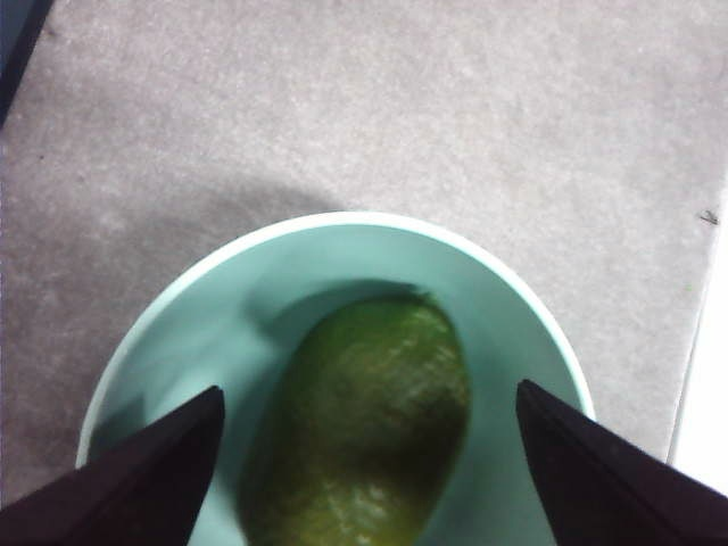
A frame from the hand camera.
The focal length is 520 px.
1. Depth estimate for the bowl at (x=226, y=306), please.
Estimated at 14.4 centimetres.
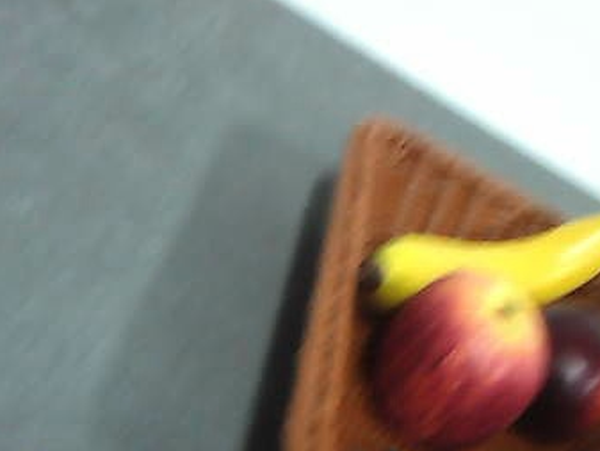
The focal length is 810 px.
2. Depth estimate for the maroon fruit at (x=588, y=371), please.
Estimated at 36.9 centimetres.
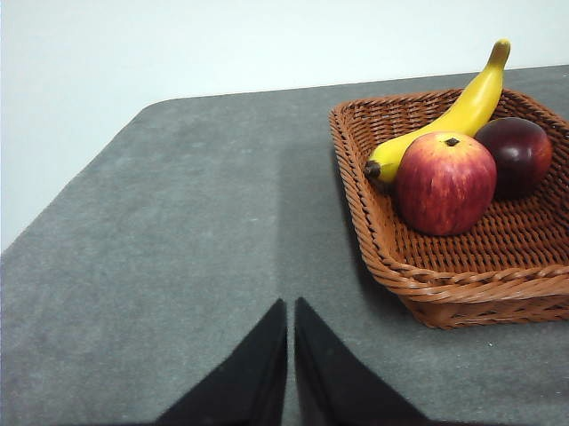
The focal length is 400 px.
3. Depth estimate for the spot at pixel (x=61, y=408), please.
Estimated at 23.4 centimetres.
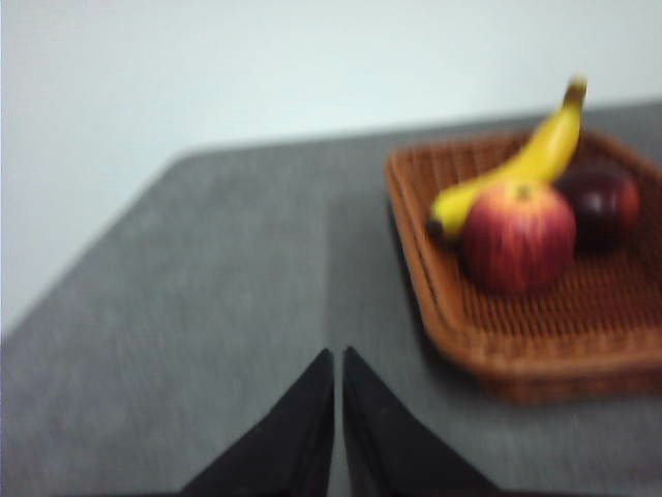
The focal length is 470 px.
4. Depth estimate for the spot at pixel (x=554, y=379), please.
Estimated at 22.7 centimetres.
